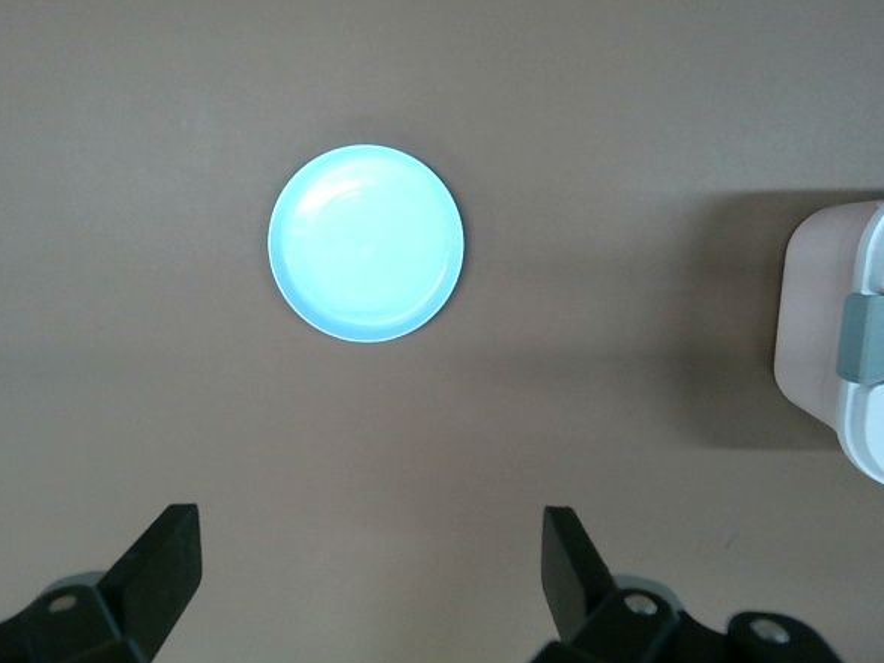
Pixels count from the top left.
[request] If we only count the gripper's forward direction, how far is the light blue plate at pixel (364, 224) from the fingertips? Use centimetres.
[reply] The light blue plate at pixel (364, 224): 40.4 cm.
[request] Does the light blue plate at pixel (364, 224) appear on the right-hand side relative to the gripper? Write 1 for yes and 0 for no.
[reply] 0
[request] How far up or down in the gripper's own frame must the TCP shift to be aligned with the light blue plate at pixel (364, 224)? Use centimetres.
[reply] It's 11.6 cm up in the gripper's frame.
